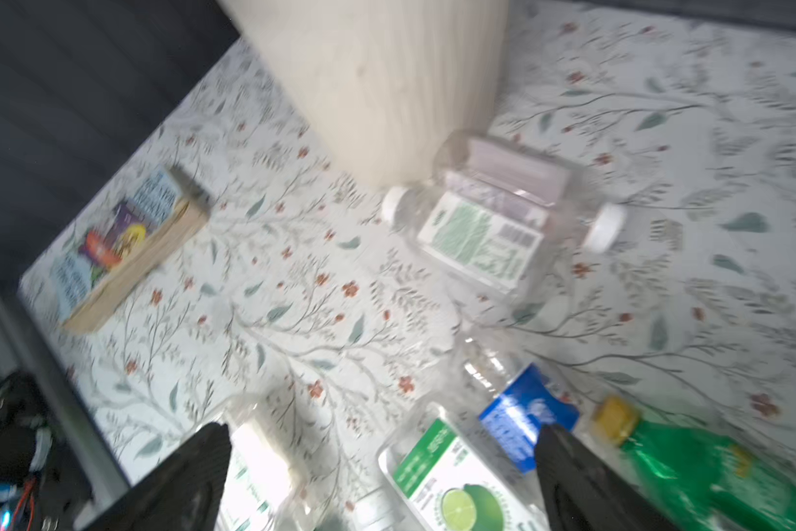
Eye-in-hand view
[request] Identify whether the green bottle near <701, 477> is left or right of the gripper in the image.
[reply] right
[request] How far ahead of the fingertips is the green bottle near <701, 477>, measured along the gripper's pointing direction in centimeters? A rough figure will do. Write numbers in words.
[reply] six centimetres
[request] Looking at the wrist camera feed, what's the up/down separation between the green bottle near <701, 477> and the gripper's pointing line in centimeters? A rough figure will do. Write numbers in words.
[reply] down: twelve centimetres
